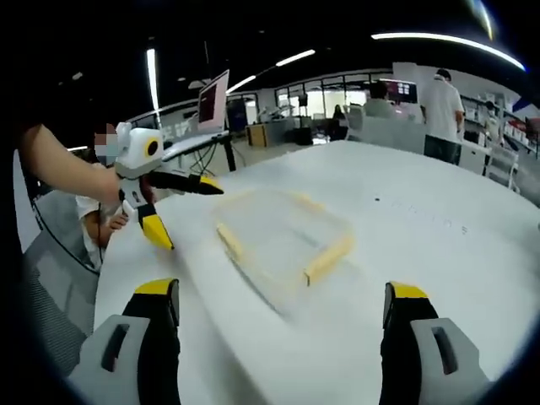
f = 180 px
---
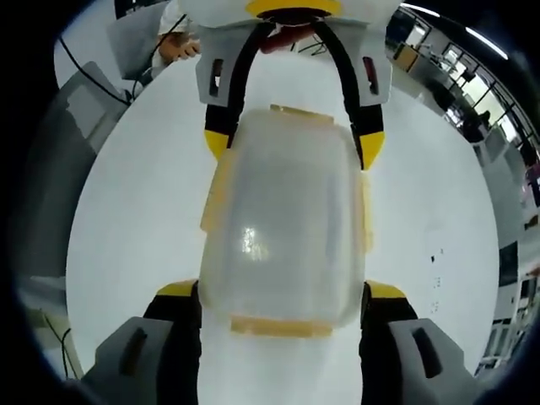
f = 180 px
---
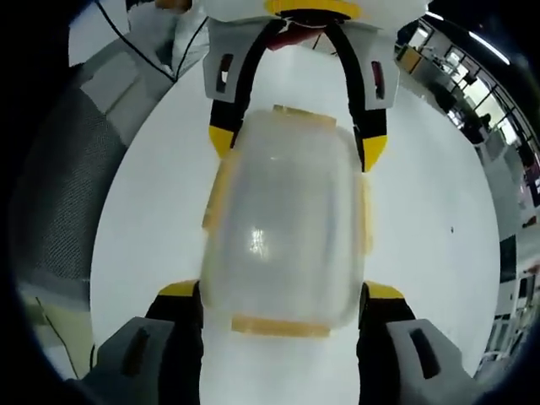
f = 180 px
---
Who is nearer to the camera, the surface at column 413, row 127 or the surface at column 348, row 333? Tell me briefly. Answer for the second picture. The surface at column 348, row 333 is closer to the camera.
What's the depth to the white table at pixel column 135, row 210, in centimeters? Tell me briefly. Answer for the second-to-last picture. Estimated at 17.0 cm.
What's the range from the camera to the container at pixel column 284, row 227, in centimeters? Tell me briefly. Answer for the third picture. About 13.5 cm.
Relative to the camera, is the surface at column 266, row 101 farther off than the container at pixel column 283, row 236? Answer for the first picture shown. yes
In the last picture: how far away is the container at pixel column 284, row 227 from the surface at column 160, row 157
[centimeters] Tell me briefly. approx 19.0 cm
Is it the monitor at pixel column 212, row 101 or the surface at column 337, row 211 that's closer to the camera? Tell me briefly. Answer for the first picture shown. I'd say the surface at column 337, row 211.
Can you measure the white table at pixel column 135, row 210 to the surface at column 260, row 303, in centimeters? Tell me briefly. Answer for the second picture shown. 18.4 cm or so.
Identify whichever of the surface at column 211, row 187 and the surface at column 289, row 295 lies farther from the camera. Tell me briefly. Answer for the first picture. The surface at column 211, row 187 is deeper.
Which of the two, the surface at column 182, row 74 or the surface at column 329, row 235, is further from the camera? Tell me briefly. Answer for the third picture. My answer is the surface at column 182, row 74.
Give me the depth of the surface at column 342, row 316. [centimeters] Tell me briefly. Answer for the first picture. Close to 15.1 cm.
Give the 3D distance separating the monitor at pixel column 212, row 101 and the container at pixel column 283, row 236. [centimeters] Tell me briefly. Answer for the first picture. I get 63.2 cm.
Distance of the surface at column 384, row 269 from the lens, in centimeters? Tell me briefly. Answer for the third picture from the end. It's 19.1 cm away.
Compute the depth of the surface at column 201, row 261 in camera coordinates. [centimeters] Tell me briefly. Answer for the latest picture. Maybe 16.4 cm.
